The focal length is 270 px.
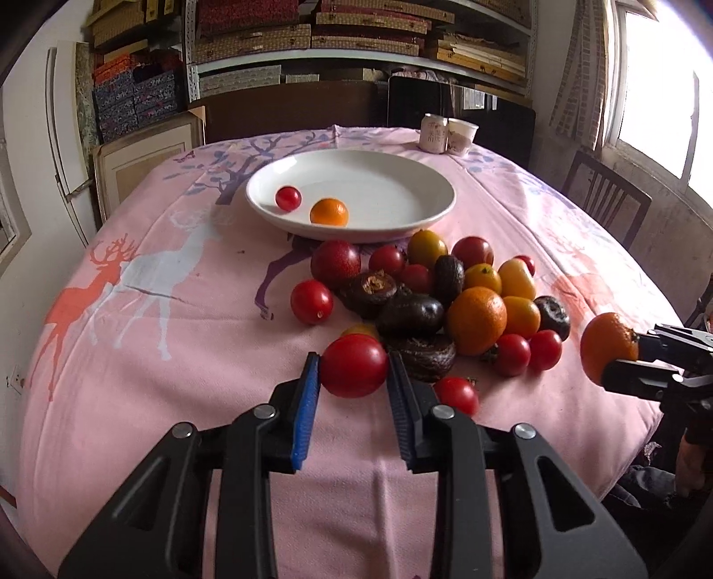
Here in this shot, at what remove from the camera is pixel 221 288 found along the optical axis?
221 millimetres

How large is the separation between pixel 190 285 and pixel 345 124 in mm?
1232

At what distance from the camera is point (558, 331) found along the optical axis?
0.178 meters

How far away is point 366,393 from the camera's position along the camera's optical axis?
11.6cm

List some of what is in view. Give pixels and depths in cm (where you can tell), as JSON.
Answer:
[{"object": "can", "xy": [432, 126], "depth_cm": 51.7}, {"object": "red tomato", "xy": [354, 364], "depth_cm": 11.3}, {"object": "white plate", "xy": [400, 223]}, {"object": "pink deer-print cloth", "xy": [146, 338], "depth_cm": 17.2}, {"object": "paper cup", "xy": [462, 136], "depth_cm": 52.4}]

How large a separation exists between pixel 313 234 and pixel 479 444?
0.709 ft

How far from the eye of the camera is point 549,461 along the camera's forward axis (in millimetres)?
49

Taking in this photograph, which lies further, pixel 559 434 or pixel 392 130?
pixel 392 130

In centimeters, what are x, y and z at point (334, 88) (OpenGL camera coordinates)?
(-8.4, 95.9, -102.2)

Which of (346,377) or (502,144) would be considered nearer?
(346,377)

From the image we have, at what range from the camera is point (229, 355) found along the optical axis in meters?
0.174

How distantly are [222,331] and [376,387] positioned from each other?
131 millimetres

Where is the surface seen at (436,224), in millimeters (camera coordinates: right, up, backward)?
(102, 84, -314)

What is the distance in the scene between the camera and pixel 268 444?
0.069m

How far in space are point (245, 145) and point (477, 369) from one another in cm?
66.2

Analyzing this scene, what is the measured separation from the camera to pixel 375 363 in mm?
115

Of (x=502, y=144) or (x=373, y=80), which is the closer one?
(x=373, y=80)

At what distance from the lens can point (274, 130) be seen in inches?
42.71
